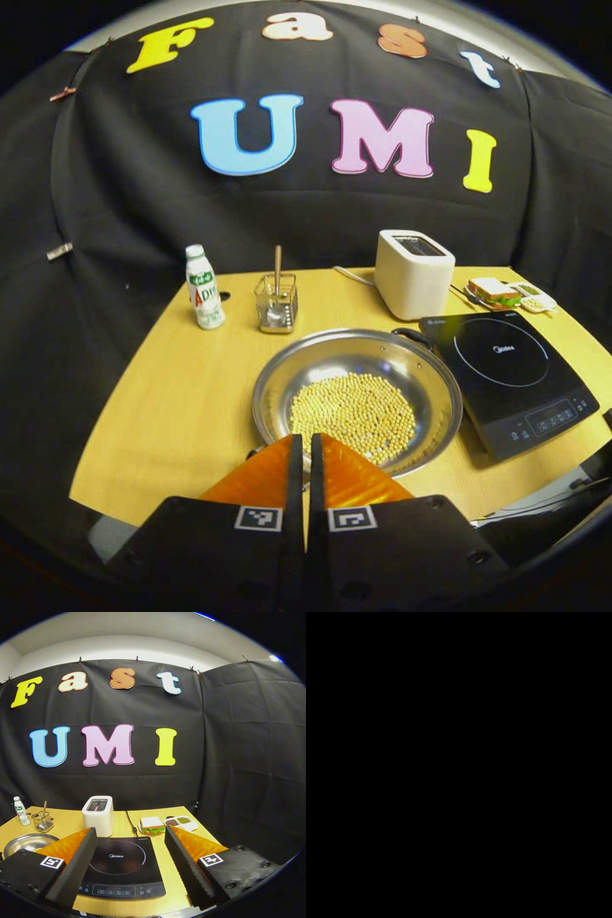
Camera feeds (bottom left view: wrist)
Distance from camera to the cooktop at (121,862): does it exceed 68 centimetres?

no

Let me know the depth of the pot at (29,843). A rough figure will do. Write numbers in words.

thirty centimetres

I need to know: is point (186,764) over 45 centimetres from the camera?

yes

Looking at this photo, what's the depth of point (78,778)? A rough figure will do. Write numbers in words.

eighty-six centimetres

I'd like to know how much farther point (136,680) is than point (48,828) from where the camera is. A rough figure will do. Write numbers in words.

forty centimetres

So how far away from us is point (216,704) in this picture? A rough figure will do. Write numbers in words.

ninety-six centimetres

How far back from the lens is point (192,757)? A rough figure will do. Write numbers in words.

one hundred nine centimetres

